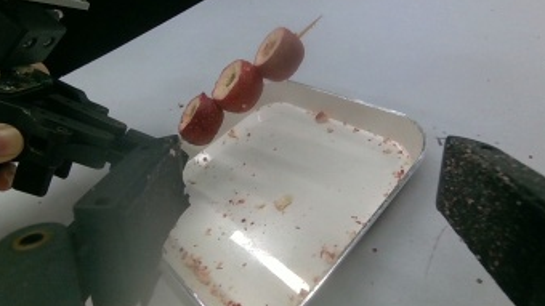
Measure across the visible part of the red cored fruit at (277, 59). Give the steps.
Physical span ≈ 2.8 cm
Edge pixels: (268, 79), (291, 33)
Apparent span = √((291 − 268)² + (79 − 33)²) = 51 px
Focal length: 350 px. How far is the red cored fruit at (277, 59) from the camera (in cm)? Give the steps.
Depth = focal length × physical span / apparent span = 350 × 2.8 / 51 = 19.2 cm
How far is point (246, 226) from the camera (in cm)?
19.2
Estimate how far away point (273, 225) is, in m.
0.189
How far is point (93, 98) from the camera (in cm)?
39.0
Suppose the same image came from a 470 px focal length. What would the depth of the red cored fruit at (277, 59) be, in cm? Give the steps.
Depth = focal length × physical span / apparent span = 470 × 2.8 / 51 = 25.8 cm
